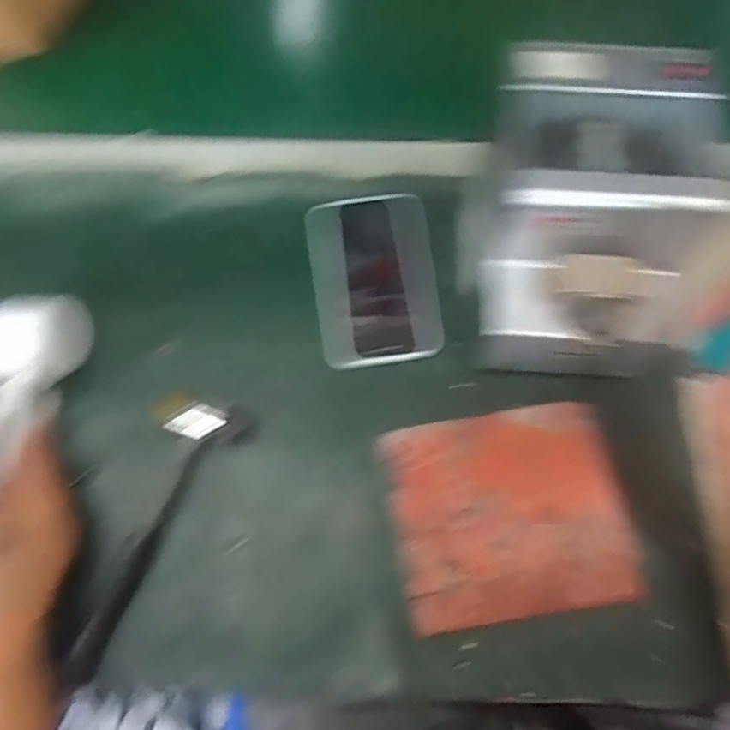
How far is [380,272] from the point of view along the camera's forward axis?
455 millimetres

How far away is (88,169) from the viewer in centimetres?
46.9

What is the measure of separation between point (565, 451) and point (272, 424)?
0.701ft

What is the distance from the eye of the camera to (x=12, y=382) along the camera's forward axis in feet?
1.312

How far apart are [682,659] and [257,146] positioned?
1.739 feet

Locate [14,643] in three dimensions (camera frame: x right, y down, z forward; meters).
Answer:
(-0.212, 0.169, 0.348)

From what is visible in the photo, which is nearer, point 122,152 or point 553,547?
point 553,547

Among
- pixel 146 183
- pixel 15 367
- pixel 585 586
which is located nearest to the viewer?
pixel 585 586

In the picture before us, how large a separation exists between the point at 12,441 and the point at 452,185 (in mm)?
379

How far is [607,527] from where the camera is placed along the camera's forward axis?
1.207 ft

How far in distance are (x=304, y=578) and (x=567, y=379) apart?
0.247 metres

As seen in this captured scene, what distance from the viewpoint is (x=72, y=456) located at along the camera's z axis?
424mm

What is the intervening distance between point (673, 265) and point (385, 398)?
22.0cm

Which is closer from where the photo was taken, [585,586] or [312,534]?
[585,586]

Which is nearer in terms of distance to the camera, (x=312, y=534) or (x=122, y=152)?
(x=312, y=534)

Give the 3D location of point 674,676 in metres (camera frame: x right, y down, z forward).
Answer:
(0.227, 0.228, 0.420)

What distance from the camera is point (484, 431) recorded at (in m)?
0.384

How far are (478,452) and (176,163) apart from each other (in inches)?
13.62

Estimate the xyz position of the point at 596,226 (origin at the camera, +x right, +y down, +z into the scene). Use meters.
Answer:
(0.143, -0.085, 0.352)

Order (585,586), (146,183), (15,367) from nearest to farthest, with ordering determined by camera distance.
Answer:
(585,586) → (15,367) → (146,183)

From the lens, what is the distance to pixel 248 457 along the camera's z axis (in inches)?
17.00

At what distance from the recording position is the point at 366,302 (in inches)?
17.91

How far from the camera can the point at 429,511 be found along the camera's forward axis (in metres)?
0.371
